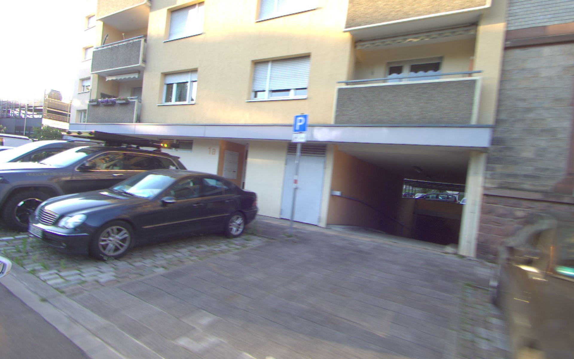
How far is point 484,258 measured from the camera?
682cm

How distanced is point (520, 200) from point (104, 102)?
16.8 meters

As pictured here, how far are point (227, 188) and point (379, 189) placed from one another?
928 cm

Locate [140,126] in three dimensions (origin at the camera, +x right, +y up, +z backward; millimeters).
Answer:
(-6411, 2554, -12794)

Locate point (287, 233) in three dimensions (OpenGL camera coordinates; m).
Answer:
(-0.02, -1.14, -7.61)

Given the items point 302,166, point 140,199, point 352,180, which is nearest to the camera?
point 140,199

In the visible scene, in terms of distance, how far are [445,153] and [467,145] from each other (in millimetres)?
1228

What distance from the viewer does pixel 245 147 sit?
41.5 ft

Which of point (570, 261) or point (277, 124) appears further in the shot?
point (277, 124)

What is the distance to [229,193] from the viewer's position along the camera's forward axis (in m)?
6.69

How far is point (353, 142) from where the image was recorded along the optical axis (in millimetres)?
7872

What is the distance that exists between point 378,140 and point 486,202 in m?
2.81

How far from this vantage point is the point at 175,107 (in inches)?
499

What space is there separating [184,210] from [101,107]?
13.0 meters

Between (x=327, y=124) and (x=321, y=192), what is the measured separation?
1.99 meters

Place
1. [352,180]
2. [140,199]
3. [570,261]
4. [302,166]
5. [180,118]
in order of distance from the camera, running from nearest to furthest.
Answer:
1. [570,261]
2. [140,199]
3. [302,166]
4. [352,180]
5. [180,118]

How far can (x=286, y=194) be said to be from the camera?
980 centimetres

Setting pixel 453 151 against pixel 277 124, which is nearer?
pixel 453 151

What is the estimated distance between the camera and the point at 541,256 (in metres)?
2.50

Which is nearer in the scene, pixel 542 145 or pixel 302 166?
pixel 542 145

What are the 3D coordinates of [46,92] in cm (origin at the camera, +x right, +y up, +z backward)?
(-3451, 1304, -4210)

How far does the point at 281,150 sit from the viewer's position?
9.96 m

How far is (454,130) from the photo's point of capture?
21.8ft
